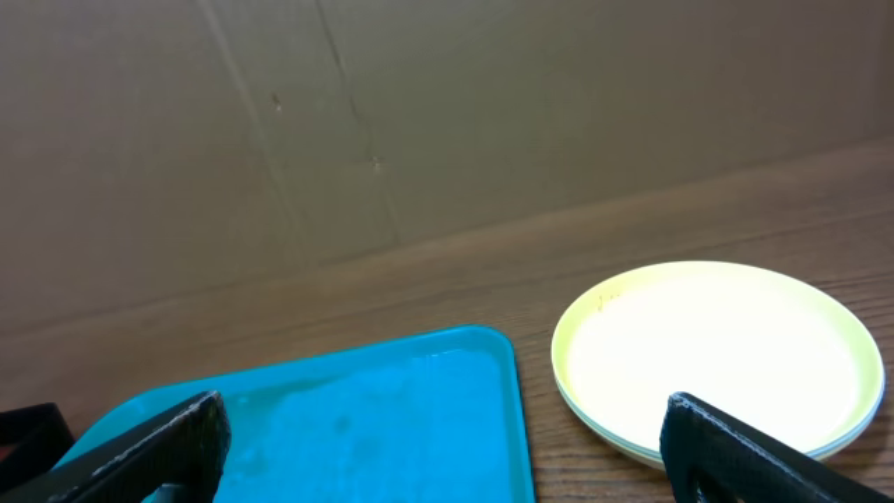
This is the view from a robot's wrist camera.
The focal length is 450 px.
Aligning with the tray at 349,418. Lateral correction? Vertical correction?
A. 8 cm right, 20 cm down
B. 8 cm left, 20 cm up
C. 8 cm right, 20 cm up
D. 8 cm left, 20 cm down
D

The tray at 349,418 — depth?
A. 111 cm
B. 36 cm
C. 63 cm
B

